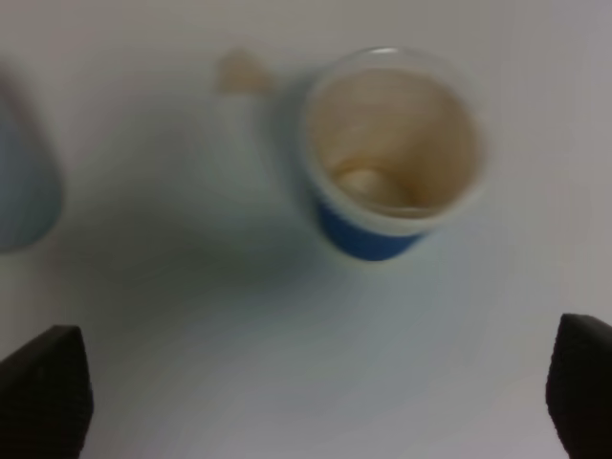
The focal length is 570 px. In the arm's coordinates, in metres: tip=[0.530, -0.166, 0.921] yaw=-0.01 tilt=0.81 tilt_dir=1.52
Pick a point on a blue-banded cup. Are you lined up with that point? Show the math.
Blue-banded cup: at (368, 235)
Where the gripper would land if it went straight down: (296, 443)
Error right in the picture ≈ 0.029 m
Error up in the picture ≈ 0.081 m
Picture right, in the arm's axes = (cos(yaw), sin(yaw)) = (cos(-0.01), sin(-0.01)) = (1.000, -0.010)
Picture up, in the arm's axes = (-sin(yaw), cos(yaw)) = (0.010, 1.000)
Move = error right · picture right + error up · picture up = 0.029 · (1.000, -0.010) + 0.081 · (0.010, 1.000) = (0.030, 0.081) m
Target = tip + move = (0.530, -0.166) + (0.030, 0.081) = (0.560, -0.085) m
Distance to move = √(0.030² + 0.081²) = 0.086 m
Lined up (within 0.02 m)? 0.086 ≥ 0.02, so no
